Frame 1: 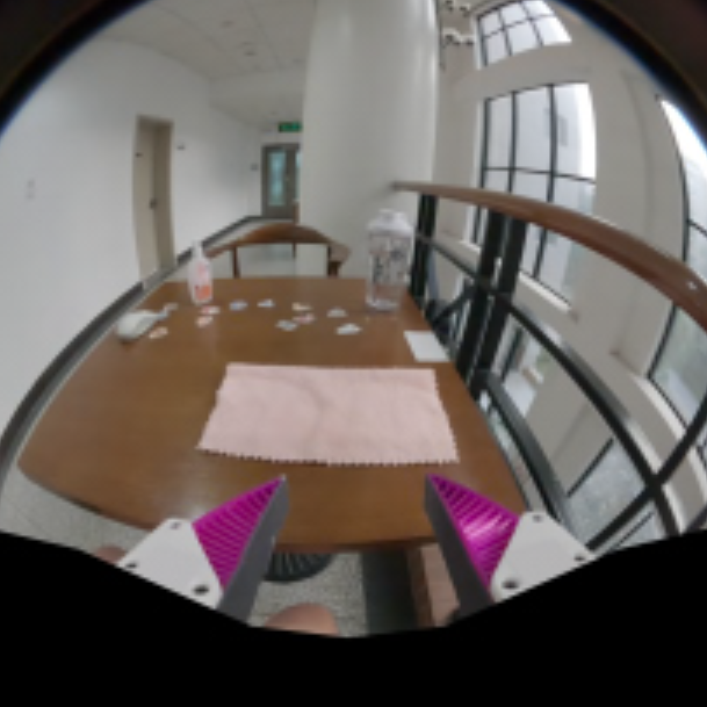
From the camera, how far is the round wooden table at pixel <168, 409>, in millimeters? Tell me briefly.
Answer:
It's roughly 353 mm from the lens.
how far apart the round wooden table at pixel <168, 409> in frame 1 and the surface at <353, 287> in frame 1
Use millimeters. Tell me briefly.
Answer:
Close to 545 mm.
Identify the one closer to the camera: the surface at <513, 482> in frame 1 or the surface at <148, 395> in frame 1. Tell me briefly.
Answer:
The closer one is the surface at <513, 482> in frame 1.
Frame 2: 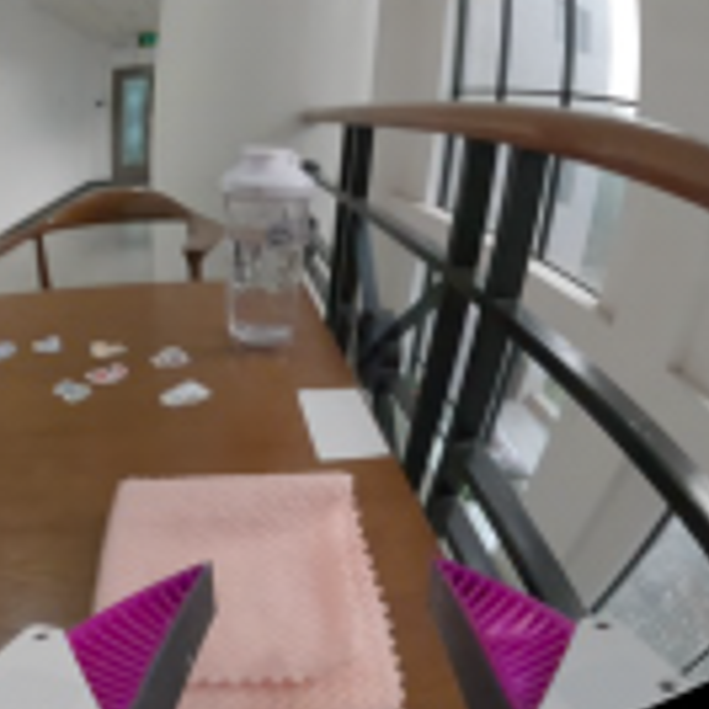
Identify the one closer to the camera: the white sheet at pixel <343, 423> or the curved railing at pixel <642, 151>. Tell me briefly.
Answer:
The nearer one is the curved railing.
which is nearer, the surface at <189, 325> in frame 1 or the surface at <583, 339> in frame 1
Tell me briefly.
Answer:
The surface at <189, 325> in frame 1 is in front.
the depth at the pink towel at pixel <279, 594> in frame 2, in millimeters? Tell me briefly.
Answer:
Roughly 238 mm from the viewpoint.
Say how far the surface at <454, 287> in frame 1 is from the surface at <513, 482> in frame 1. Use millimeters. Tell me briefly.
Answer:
Around 4992 mm, point to point.
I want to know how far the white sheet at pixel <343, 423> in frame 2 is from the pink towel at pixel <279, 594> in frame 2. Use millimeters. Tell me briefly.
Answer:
183 mm or so.
